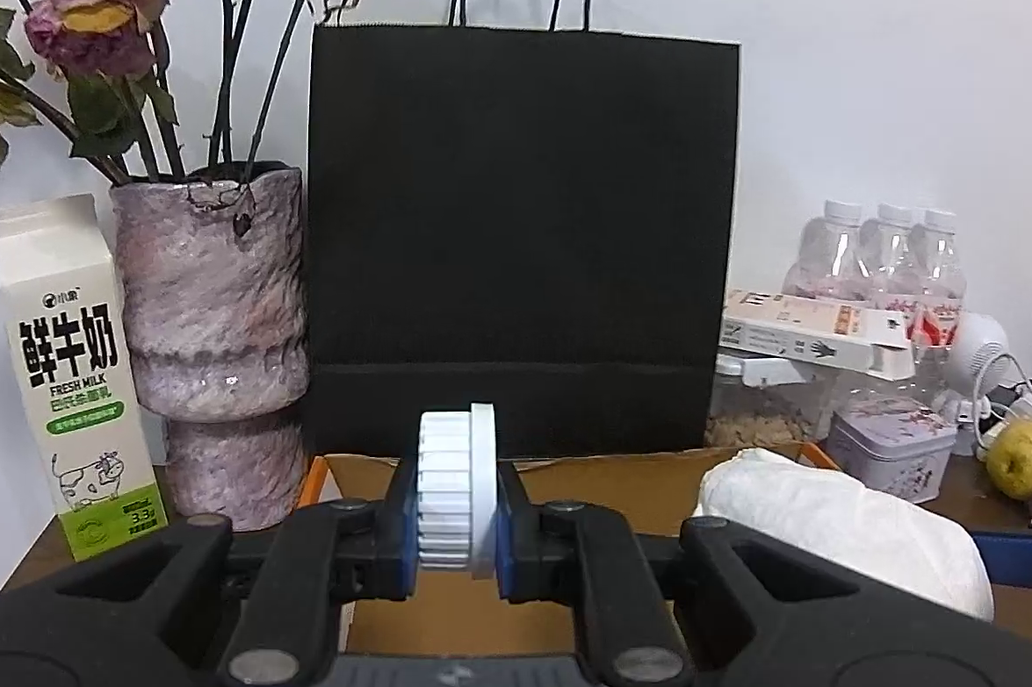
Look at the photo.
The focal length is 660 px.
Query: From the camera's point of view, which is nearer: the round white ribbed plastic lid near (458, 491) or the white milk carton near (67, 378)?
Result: the round white ribbed plastic lid
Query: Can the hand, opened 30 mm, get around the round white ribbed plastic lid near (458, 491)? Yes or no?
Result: yes
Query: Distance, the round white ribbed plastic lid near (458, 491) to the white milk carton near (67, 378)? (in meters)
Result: 0.304 m
